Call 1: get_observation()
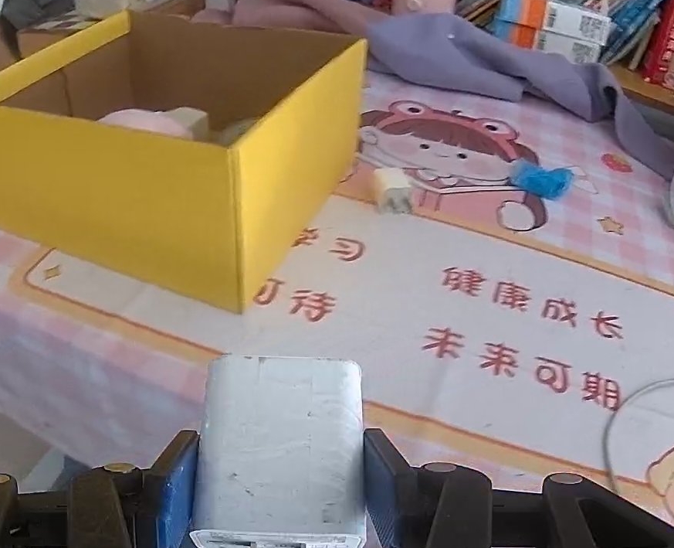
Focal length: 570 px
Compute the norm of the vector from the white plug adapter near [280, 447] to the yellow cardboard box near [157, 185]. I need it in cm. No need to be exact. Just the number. 23
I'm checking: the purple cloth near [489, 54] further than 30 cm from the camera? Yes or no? Yes
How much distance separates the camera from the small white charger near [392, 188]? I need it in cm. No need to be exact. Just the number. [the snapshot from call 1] 45
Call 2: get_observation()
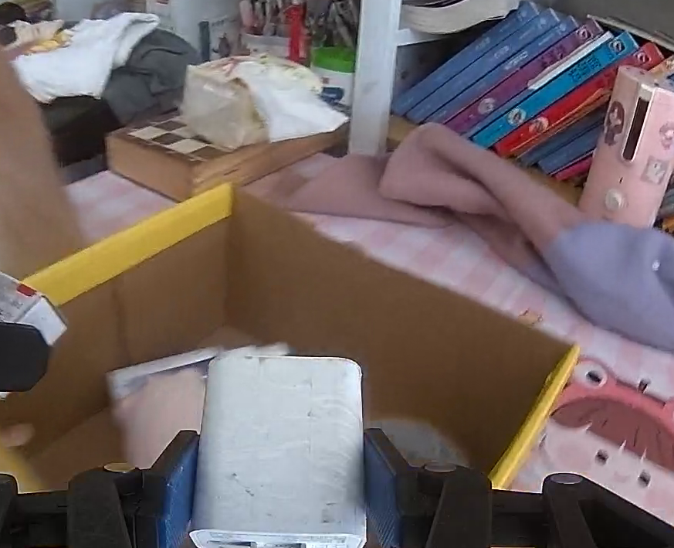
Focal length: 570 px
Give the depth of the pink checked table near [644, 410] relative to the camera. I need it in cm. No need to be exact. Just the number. 40
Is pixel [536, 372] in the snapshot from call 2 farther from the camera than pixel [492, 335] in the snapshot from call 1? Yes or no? No
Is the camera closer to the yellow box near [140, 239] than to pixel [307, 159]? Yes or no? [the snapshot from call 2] Yes
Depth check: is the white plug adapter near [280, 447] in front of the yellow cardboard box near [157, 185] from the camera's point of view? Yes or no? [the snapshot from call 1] Yes
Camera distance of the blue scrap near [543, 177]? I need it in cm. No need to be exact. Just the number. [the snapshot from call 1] 50
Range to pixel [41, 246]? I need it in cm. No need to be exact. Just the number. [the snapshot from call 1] 40
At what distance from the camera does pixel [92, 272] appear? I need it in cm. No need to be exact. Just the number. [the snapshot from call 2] 30
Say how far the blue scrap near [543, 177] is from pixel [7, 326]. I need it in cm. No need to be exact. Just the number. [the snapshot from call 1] 46
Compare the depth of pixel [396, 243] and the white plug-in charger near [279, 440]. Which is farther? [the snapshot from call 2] pixel [396, 243]
